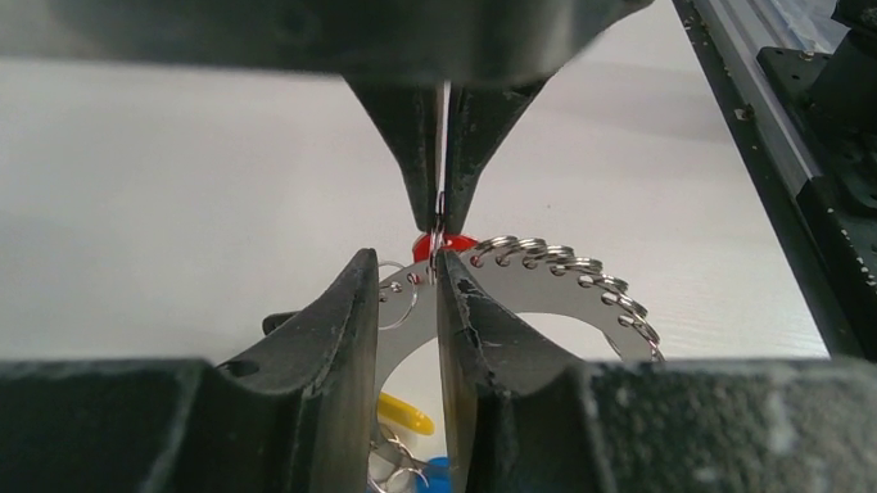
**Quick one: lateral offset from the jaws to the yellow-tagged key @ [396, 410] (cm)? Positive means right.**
-0.6

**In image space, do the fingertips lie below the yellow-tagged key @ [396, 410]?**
no

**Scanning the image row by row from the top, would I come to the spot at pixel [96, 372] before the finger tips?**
no

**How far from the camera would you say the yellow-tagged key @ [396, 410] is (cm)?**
24.3

